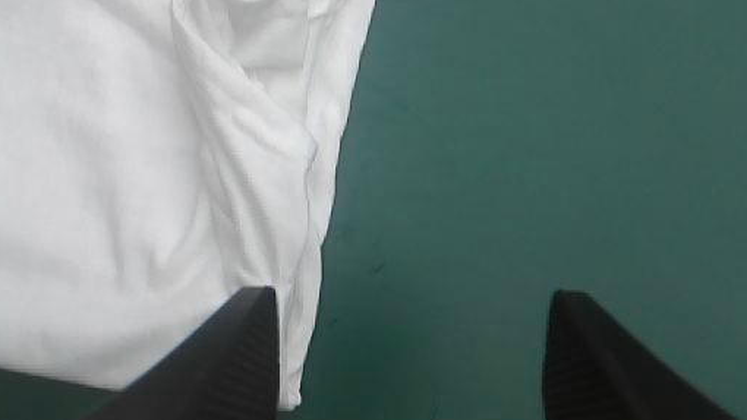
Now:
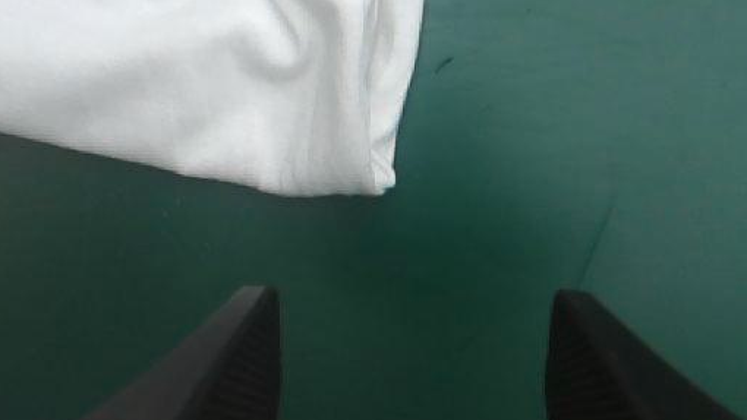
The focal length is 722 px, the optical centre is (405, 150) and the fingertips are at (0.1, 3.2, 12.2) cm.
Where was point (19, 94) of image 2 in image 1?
[66, 354]
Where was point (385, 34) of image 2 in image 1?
[297, 307]
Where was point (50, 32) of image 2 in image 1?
[88, 315]
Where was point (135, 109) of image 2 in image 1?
[140, 360]
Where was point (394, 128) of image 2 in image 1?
[301, 365]
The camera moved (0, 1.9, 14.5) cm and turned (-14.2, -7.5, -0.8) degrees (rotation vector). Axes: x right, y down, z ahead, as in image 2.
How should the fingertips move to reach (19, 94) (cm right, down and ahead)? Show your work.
Match in image 1: (66, 354)
Lens distortion: small
With the camera's turn undone = (66, 354) rotated by (14.2, 7.5, 0.8) degrees = (184, 161)
Parallax in x = 184 - 19 = 165 px
Pixels from centre = 184 - 405 = -221 px
Depth = (focal length · move right - pixels from centre · move ahead) / parallax = (722 · 0 - (-221) · 14.5) / 165 = (0 - (-3204.5)) / 165 = 3204.5 / 165 = 19.4 cm
Right of the camera = (x - centre x) · depth / focal length = (19 - 405) · 19.4 / 722 = -10.4 cm
Down from the camera = (y - centre y) · depth / focal length = (94 - 150) · 19.4 / 722 = -1.5 cm
Offset = (right, down, depth) - fingertips = (-10.4, -1.5, 19.4) - (0.1, 3.2, 12.2) = (-10.5, -4.7, 7.2) cm
Would the fingertips close on that exact spot? no
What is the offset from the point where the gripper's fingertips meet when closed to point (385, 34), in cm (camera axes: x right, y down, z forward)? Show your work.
Match in image 1: (297, 307)
Lens distortion: small
With the camera's turn undone = (297, 307) rotated by (14.2, 7.5, 0.8) degrees = (393, 124)
Parallax in y = 124 - 34 = 90 px
Pixels from centre = 124 - 150 = -26 px
Depth = (focal length · move down - pixels from centre · move ahead) / parallax = (722 · 1.9 - (-26) · 14.5) / 90 = (1371.8 - (-377)) / 90 = 1748.8 / 90 = 19.4 cm
Right of the camera = (x - centre x) · depth / focal length = (385 - 405) · 19.4 / 722 = -0.5 cm
Down from the camera = (y - centre y) · depth / focal length = (34 - 150) · 19.4 / 722 = -3.1 cm
Offset = (right, down, depth) - fingertips = (-0.5, -3.1, 19.4) - (0.1, 3.2, 12.2) = (-0.6, -6.3, 7.2) cm
Would the fingertips close on that exact spot? no
